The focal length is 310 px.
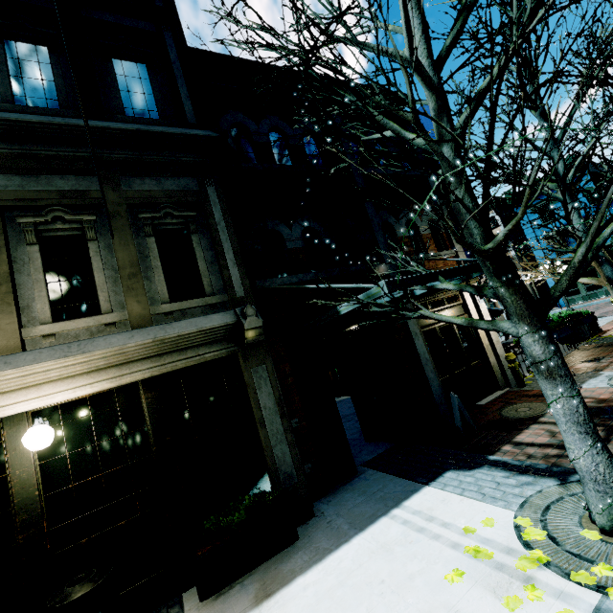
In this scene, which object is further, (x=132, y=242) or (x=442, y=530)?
(x=132, y=242)

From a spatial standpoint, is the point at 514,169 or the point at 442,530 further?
the point at 442,530

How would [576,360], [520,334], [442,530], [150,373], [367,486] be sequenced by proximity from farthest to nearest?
1. [576,360]
2. [367,486]
3. [150,373]
4. [442,530]
5. [520,334]

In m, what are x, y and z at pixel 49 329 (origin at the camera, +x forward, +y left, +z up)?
(4.39, 3.68, -0.34)

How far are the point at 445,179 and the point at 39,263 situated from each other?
5825 mm

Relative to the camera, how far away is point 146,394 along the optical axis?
4680 millimetres

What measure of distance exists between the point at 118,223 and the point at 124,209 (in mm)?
291

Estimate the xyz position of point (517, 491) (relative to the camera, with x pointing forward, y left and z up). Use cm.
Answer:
(417, -287, -252)

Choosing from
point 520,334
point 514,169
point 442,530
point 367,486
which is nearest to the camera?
point 514,169

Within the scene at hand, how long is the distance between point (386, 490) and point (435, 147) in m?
5.29

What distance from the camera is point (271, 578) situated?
3969mm

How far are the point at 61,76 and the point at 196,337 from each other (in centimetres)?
536

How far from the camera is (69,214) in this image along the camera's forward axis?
4.85m

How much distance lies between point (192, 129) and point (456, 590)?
789cm

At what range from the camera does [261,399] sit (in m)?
5.37

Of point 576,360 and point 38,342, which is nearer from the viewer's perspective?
point 38,342

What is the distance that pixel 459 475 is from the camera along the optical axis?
503 cm

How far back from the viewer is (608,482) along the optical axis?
302 cm

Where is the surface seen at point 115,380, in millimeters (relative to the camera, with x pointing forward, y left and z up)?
(4414, 2752, -1069)

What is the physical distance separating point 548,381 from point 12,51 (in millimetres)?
9464

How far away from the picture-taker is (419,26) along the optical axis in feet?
12.5

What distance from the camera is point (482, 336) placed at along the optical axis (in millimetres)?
9023

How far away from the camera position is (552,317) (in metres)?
13.1
